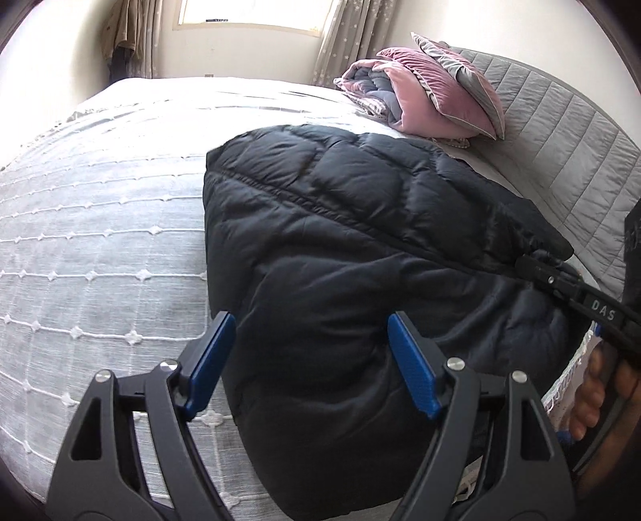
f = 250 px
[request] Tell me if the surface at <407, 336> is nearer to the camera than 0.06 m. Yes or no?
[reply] No.
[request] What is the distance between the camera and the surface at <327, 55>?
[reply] Roughly 1.565 m from the viewpoint.
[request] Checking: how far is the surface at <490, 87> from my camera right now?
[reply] Roughly 0.589 m from the viewpoint.
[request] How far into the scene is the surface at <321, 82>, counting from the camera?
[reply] 1.734 m.
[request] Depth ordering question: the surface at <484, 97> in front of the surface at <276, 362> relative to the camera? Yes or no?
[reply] No.
